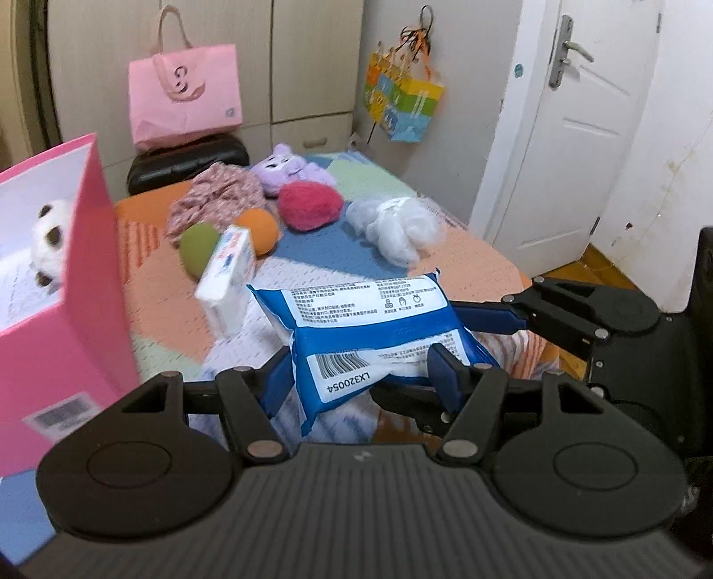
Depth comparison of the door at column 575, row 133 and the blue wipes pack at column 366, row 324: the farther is the door.
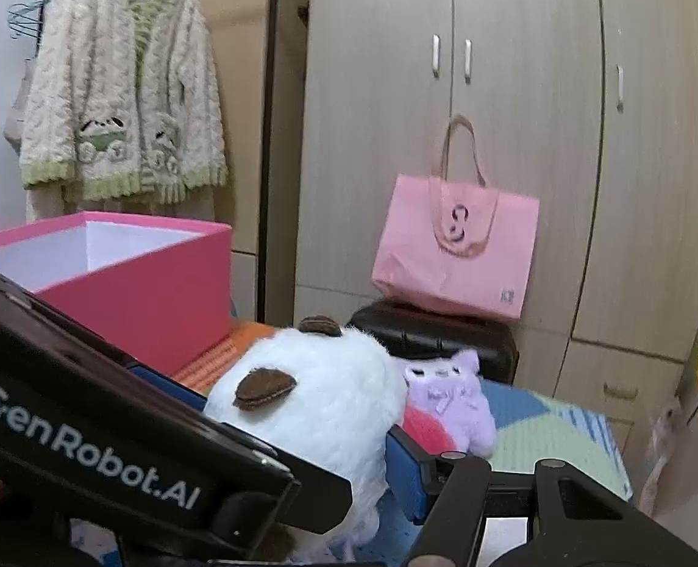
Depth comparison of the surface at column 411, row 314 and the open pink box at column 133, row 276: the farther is the surface at column 411, row 314.
